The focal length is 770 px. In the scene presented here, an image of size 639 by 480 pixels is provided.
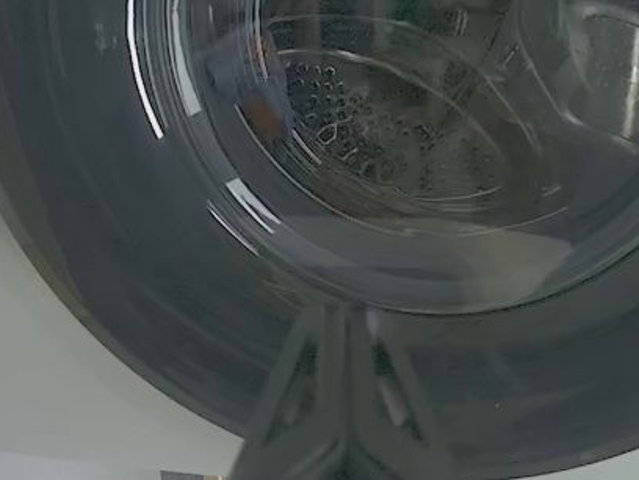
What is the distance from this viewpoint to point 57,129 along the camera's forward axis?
0.407 m

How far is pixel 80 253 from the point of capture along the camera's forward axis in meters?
0.430

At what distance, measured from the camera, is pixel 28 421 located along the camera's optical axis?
0.557 metres

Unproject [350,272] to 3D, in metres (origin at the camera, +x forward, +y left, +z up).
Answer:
(0.439, -0.018, -0.019)

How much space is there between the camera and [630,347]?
1.307 ft

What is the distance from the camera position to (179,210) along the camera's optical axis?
1.422ft

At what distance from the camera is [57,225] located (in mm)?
425

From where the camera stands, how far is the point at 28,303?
50.9cm

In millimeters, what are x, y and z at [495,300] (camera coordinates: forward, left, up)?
(420, -97, -34)

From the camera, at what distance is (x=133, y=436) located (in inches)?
21.38

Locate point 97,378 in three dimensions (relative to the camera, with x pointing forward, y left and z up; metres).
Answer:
(0.526, 0.148, -0.094)

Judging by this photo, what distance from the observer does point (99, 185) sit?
1.379 ft
